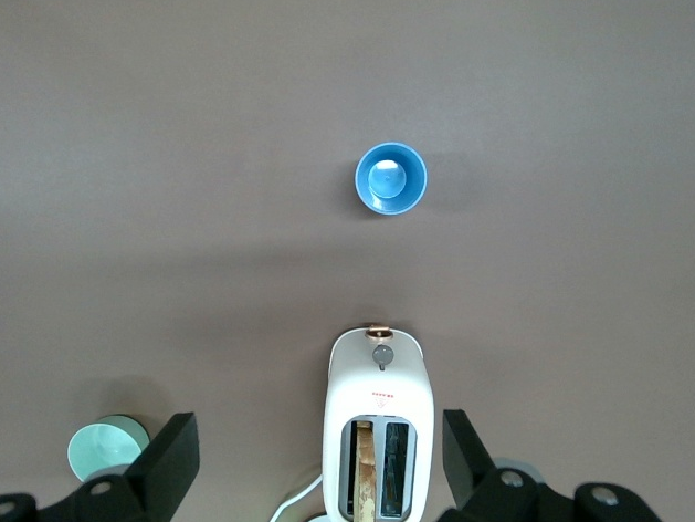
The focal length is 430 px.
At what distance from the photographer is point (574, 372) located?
2.095ft

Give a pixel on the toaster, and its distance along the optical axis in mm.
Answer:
(378, 438), 515 mm

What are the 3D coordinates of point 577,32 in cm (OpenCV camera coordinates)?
(29.6, -29.3, 54.5)

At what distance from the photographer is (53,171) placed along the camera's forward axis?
0.621m

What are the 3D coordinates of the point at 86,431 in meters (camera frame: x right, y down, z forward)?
(-0.412, 0.270, 0.668)

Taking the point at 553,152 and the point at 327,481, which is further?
the point at 553,152

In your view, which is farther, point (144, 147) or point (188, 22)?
point (144, 147)

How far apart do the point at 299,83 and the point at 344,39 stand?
0.081 meters

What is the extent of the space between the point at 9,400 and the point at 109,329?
0.230m

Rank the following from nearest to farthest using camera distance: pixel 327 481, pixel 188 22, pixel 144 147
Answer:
pixel 327 481 < pixel 188 22 < pixel 144 147

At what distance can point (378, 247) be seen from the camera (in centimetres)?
61.8

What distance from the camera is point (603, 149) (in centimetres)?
57.2

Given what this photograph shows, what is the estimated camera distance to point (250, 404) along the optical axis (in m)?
0.681

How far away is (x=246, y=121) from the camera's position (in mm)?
591

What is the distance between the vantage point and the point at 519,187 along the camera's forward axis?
589mm

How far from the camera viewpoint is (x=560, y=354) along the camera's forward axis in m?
0.634

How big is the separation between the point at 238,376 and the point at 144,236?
25.7 cm

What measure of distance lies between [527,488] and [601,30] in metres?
0.630
